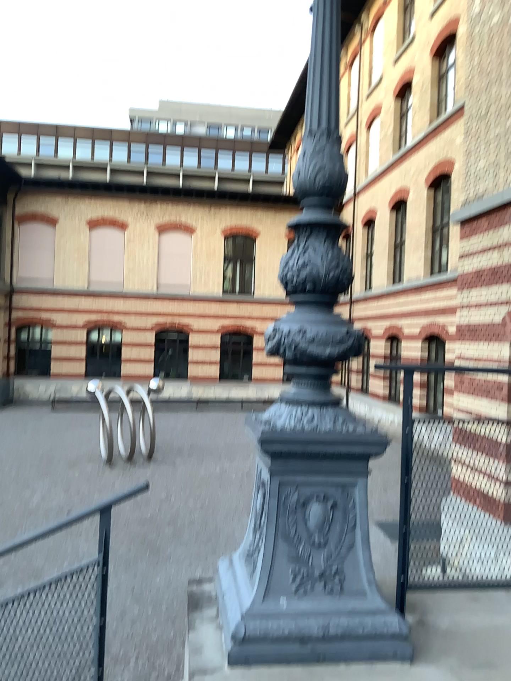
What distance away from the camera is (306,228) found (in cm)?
214

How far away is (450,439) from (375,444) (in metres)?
0.44

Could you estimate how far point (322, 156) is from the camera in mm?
2150

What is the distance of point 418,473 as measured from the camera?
88.5 inches

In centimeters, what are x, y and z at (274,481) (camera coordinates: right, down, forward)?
(7, 54, 204)

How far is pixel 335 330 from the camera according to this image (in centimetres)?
202

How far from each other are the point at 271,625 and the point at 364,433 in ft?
2.32

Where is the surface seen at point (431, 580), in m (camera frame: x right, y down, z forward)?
(0.71, 1.00, 2.28)

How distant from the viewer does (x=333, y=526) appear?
201 centimetres

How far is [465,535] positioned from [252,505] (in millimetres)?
869

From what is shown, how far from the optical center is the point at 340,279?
211 cm

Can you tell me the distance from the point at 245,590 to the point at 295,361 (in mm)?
826

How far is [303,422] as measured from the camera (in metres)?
1.97

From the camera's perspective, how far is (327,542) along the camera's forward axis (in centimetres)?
200

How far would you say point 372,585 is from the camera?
7.44 ft

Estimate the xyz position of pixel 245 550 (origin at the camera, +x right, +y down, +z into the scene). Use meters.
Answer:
(-0.04, 0.83, 2.16)
